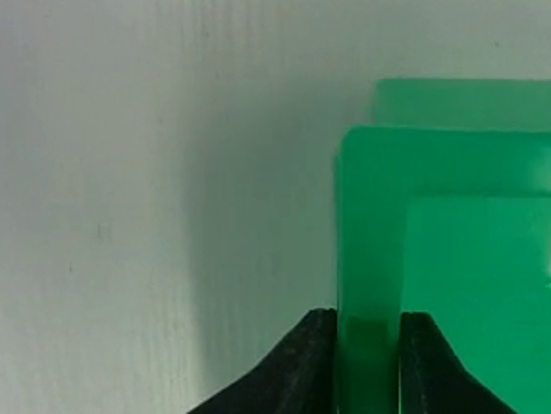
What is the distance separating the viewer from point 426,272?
22.8cm

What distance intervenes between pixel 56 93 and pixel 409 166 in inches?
5.04

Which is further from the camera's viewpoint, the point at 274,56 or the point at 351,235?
the point at 274,56

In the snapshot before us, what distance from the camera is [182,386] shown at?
0.783 ft

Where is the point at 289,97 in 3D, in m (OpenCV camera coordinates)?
(0.005, -0.033, 0.229)

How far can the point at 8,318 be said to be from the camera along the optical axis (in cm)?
22.3

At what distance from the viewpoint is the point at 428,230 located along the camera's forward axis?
225mm

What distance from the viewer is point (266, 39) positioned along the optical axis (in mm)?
225

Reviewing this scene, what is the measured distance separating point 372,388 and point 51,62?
13.3cm

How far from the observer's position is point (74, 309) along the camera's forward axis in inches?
8.91

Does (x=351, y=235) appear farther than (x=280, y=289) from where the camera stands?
No

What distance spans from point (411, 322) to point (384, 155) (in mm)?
32

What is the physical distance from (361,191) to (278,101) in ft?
0.377

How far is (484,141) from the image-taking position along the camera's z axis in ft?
0.375

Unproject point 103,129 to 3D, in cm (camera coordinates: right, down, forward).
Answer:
(-4.6, -2.1, 21.9)

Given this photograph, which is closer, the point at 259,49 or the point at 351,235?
the point at 351,235

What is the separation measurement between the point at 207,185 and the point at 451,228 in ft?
0.244

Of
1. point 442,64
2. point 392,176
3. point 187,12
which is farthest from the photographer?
point 442,64

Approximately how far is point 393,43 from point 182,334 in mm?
111

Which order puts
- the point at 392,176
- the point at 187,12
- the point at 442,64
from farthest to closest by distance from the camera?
the point at 442,64
the point at 187,12
the point at 392,176

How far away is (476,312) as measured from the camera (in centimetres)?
23.3

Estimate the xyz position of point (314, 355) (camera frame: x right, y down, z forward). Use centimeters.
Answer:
(0.6, 2.3, 11.5)

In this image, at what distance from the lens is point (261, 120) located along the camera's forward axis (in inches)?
8.99
